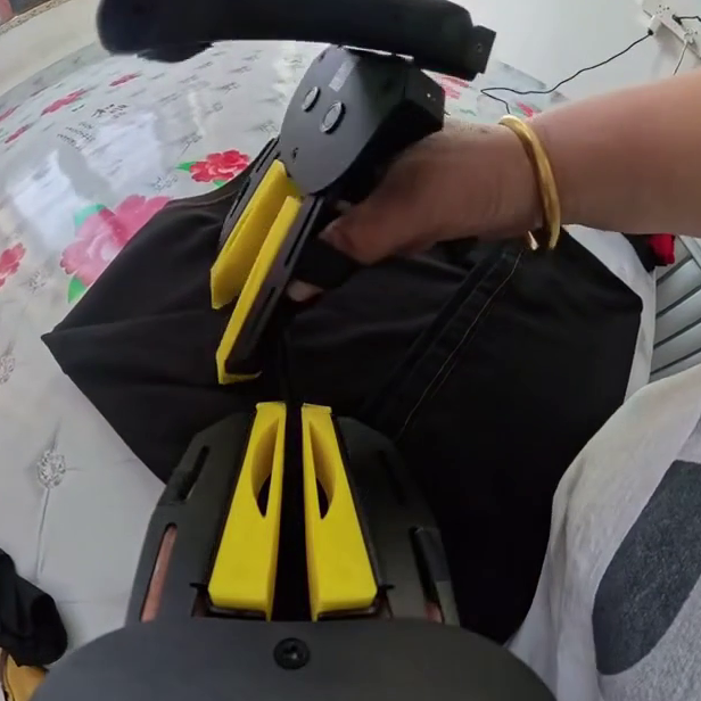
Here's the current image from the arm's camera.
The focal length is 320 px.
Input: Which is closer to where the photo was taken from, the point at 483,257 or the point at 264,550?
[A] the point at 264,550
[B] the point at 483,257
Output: A
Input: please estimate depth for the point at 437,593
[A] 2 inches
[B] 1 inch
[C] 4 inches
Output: A
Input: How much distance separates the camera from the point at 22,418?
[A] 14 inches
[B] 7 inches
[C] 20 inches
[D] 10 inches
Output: B
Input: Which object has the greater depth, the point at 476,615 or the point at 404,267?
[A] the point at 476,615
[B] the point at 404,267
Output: B
